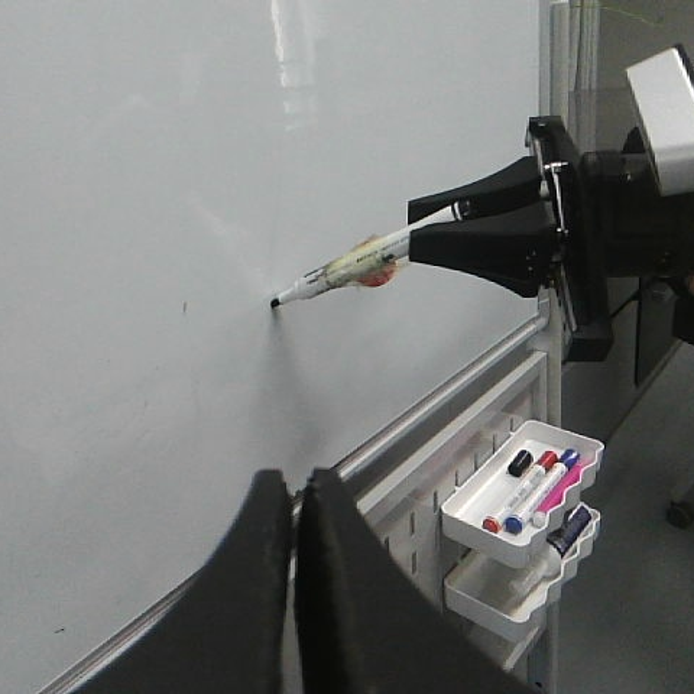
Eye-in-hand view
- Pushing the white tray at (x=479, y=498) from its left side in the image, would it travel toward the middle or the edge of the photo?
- the edge
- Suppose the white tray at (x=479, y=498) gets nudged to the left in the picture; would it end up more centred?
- yes
